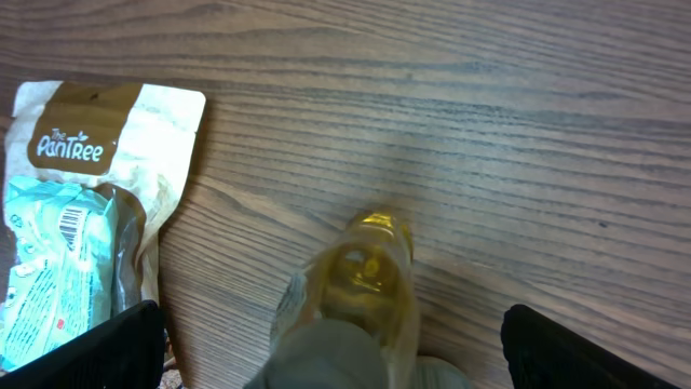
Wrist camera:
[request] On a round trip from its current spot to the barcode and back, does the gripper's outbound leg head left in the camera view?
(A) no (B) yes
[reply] B
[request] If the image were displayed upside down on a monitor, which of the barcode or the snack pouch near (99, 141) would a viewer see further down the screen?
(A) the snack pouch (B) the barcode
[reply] A
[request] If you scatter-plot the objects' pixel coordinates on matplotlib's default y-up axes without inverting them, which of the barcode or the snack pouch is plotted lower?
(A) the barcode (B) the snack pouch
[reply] B
